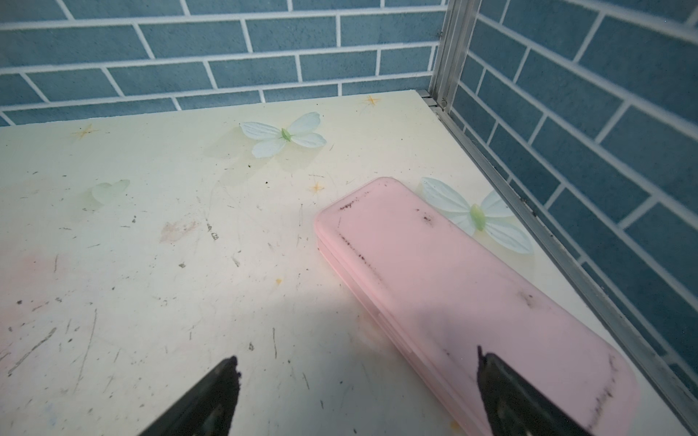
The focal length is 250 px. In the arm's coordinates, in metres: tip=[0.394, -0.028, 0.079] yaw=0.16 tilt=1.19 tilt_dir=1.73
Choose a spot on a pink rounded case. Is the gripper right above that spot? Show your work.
Pink rounded case: at (453, 295)
Going straight down, the gripper lands at: (352, 397)
Error right in the picture ≈ 0.062 m
Error up in the picture ≈ 0.046 m
Picture right, in the arm's axes = (cos(yaw), sin(yaw)) = (cos(0.16), sin(0.16)) = (0.987, 0.159)
Picture up, in the arm's axes = (-sin(yaw), cos(yaw)) = (-0.159, 0.987)
Move = error right × picture right + error up × picture up = 0.062 × (0.987, 0.159) + 0.046 × (-0.159, 0.987) = (0.054, 0.055) m
Goal = tip + move = (0.394, -0.028) + (0.054, 0.055) = (0.448, 0.027) m
Length of the move = √(0.054² + 0.055²) = 0.077 m
Lined up (within 0.02 m)? 0.077 ≥ 0.02, so no
